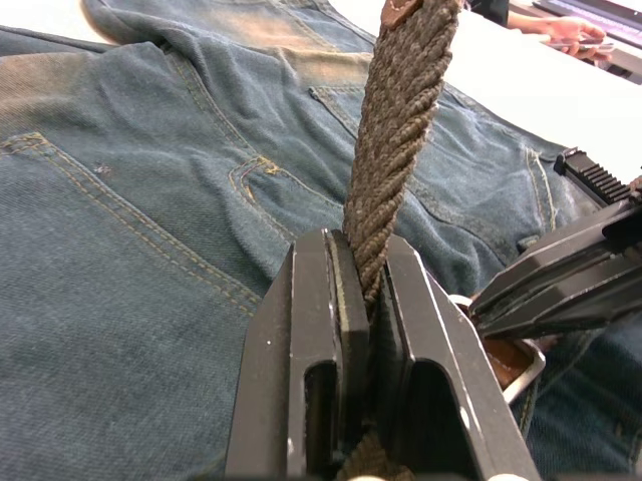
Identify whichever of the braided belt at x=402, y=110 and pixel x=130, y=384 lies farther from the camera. In this photo, of the braided belt at x=402, y=110 and pixel x=130, y=384, the more distant one is pixel x=130, y=384.
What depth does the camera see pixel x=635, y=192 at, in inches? From where the picture was taken, pixel x=635, y=192 is about 6in away.
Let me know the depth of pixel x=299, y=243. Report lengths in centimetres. Pixel x=299, y=243 appears at a camera distance of 8cm.
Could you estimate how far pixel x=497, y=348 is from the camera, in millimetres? Seen from the camera, pixel x=497, y=348 lies at a depth of 147mm.
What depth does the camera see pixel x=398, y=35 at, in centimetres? The distance between the lens and pixel x=398, y=35 is 8cm.
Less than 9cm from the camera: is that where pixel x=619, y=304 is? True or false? False
